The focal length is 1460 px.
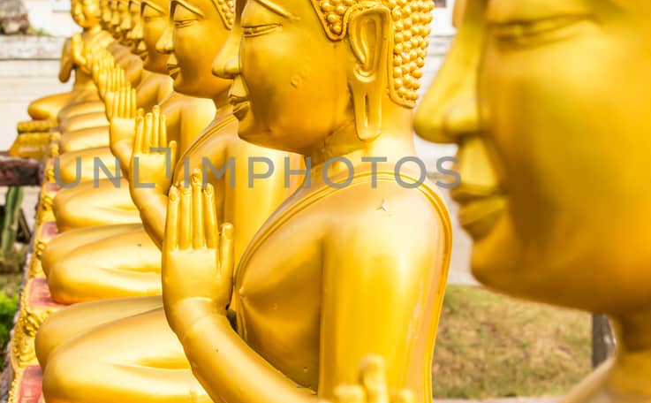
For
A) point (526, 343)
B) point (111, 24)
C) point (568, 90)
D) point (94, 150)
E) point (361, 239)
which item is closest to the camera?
point (568, 90)

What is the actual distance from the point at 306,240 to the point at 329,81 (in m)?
0.27

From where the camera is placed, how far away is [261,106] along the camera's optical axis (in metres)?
2.28

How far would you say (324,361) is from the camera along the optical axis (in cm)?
206

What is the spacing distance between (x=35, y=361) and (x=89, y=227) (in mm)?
957

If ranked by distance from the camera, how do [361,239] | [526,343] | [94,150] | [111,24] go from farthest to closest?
[526,343] → [111,24] → [94,150] → [361,239]

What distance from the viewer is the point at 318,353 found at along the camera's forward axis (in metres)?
2.16

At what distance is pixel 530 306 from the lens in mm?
9555

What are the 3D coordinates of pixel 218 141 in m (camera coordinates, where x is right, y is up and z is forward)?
(-0.23, 0.13, 3.18)

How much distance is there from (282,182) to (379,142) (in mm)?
703

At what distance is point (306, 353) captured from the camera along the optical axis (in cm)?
219

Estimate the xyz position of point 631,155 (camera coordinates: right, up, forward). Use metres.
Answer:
(0.23, 0.04, 1.13)

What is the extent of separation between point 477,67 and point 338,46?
1056mm

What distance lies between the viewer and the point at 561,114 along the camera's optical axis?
1136 millimetres

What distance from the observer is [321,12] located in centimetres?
224

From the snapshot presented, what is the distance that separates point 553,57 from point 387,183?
1.09m

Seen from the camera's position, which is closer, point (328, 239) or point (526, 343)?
point (328, 239)

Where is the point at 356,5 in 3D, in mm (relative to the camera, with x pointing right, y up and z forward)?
(47, 300, 2231)

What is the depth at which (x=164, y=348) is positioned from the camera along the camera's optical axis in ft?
10.9

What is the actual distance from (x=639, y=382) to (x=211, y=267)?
983mm

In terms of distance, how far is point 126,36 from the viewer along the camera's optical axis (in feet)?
21.7

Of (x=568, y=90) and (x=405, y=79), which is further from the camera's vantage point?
(x=405, y=79)

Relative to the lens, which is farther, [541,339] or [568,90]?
[541,339]
